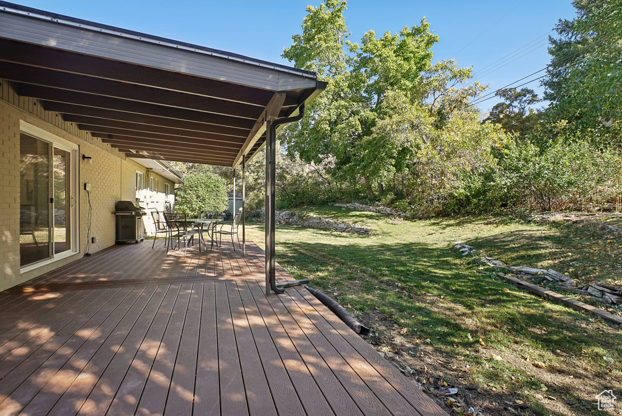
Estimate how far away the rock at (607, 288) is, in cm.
427.3
